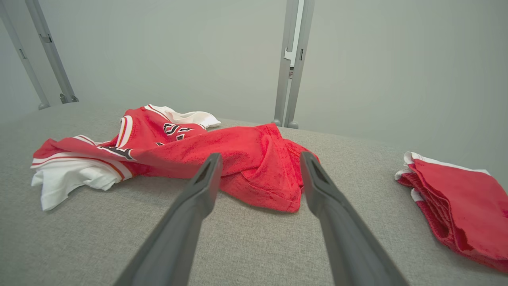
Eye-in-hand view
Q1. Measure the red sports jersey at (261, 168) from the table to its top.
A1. 8.2 centimeters

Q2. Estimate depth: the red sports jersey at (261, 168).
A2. 22.8 centimeters

